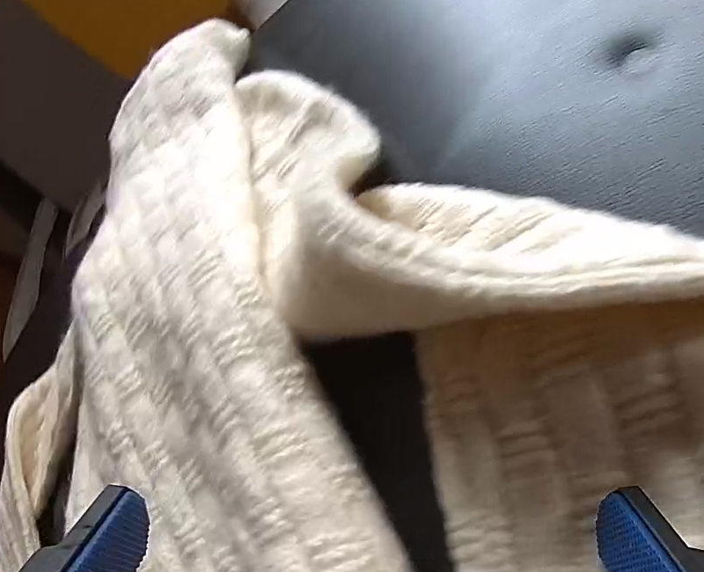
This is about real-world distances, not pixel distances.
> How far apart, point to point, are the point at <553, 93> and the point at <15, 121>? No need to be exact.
A straight line from the point at <553, 93> to the point at <15, 121> would be 1.15 m long.
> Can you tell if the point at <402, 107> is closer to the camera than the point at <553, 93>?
no
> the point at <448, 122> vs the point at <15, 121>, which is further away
Comparing how far the point at <448, 122> and the point at <15, 121> are from the camera, the farther is the point at <15, 121>.
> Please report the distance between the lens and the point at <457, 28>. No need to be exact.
The distance between the lens and the point at <457, 28> is 0.24 m.
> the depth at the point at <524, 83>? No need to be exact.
Relative to the camera, the point at <524, 83> sits at a depth of 0.20 m.
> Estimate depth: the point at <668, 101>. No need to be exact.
The distance between the lens and the point at <668, 101> is 0.15 m.
